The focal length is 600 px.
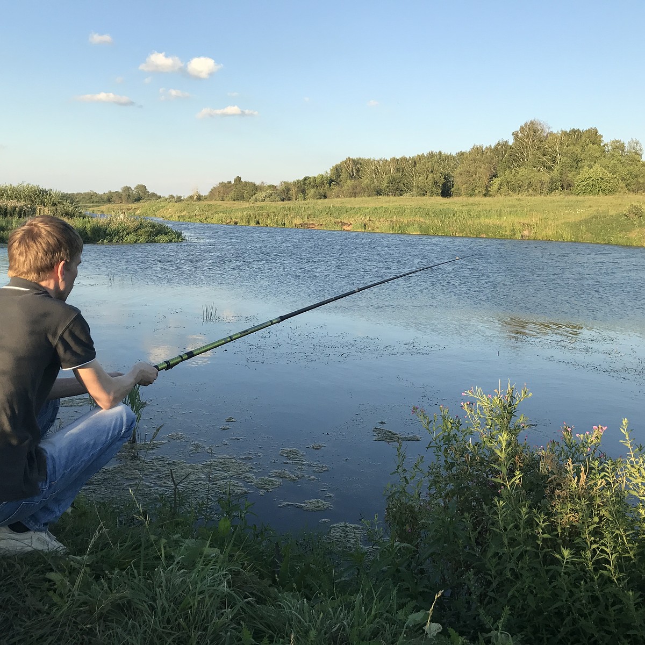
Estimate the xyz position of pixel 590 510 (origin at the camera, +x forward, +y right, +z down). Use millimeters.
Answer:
(2777, 1237, 866)

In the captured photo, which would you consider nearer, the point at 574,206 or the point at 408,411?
the point at 408,411

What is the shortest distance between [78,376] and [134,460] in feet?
7.03

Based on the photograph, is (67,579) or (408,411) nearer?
(67,579)

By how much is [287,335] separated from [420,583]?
573 centimetres

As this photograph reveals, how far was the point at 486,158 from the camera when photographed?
214ft

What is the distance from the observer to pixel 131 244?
21.7m

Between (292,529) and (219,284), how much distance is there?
33.5ft

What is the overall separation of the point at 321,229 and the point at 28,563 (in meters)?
35.0

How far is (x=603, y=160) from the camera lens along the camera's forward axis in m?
52.5

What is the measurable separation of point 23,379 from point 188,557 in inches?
38.6

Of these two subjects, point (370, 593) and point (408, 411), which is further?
point (408, 411)

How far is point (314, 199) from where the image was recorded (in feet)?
225

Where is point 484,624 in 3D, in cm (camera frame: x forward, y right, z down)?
(266, 71, 133)

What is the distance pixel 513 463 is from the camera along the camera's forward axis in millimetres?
3119

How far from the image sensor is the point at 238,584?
251cm

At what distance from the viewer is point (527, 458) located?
10.2ft

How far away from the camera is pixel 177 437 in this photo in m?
4.71

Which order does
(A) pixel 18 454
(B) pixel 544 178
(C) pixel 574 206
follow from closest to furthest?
(A) pixel 18 454, (C) pixel 574 206, (B) pixel 544 178

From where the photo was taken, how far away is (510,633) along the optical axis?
2.59m

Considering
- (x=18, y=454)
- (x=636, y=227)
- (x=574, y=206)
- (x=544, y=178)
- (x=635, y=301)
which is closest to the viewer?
(x=18, y=454)

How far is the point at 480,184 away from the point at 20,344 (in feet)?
205

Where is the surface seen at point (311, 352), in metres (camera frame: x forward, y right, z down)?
(7.45, -0.14, 0.37)
